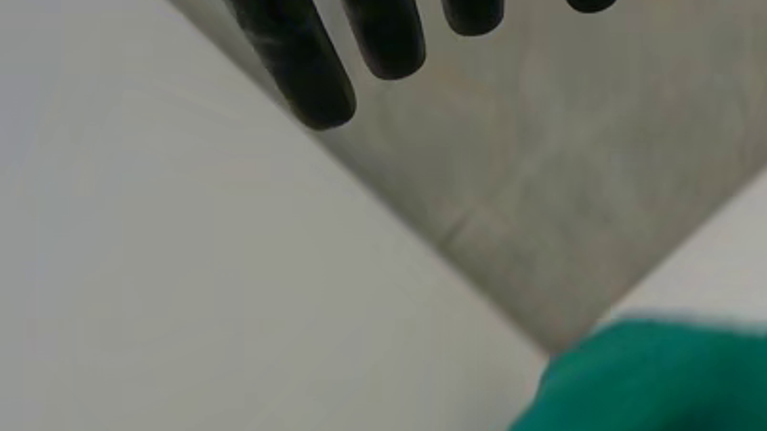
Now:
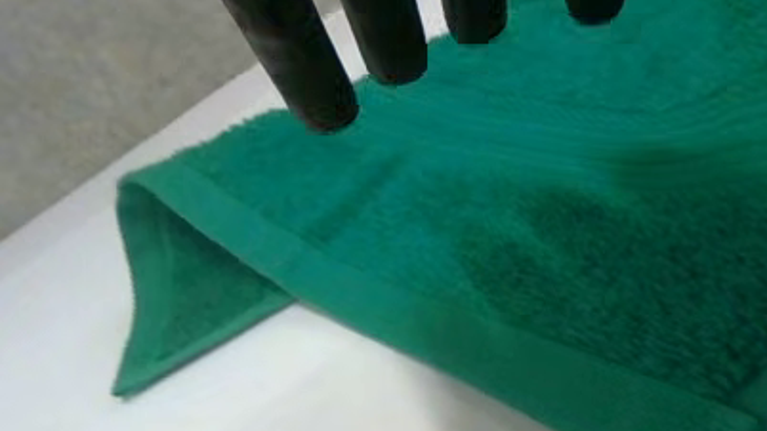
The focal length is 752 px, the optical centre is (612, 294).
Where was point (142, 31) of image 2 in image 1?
out of view
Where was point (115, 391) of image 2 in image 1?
out of view
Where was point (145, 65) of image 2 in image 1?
out of view
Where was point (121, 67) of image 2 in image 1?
[755, 84]
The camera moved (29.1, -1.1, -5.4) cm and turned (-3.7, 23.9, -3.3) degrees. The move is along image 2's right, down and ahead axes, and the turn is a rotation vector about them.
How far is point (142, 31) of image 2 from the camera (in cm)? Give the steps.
In image 1: out of view, so can't triangulate
Depth ~ 62.0 cm
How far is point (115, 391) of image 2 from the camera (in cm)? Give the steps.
In image 1: out of view, so can't triangulate
Depth ~ 27.2 cm
